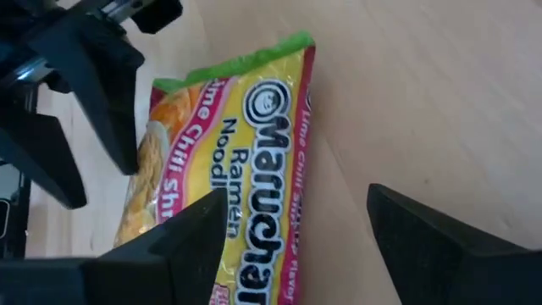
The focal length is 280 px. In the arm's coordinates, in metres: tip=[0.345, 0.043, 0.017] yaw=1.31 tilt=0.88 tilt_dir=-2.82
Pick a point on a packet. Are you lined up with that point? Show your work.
Packet: pixel (237, 161)
Going straight down, the gripper lands at: (307, 201)
Gap right in the picture ≈ -0.022 m
Gap up in the picture ≈ 0.017 m
Picture right, in the arm's axes = (cos(yaw), sin(yaw)) = (cos(1.31), sin(1.31)) = (0.258, 0.966)
Picture up, in the arm's axes = (-sin(yaw), cos(yaw)) = (-0.966, 0.258)
Move = gap right × picture right + gap up × picture up = -0.022 × (0.258, 0.966) + 0.017 × (-0.966, 0.258) = (-0.022, -0.017) m
New position = tip + move = (0.345, 0.043) + (-0.022, -0.017) = (0.323, 0.026) m
Length of the move = √((-0.022)² + (-0.017)²) = 0.028 m
Lined up (within 0.02 m)? 0.028 ≥ 0.02, so no
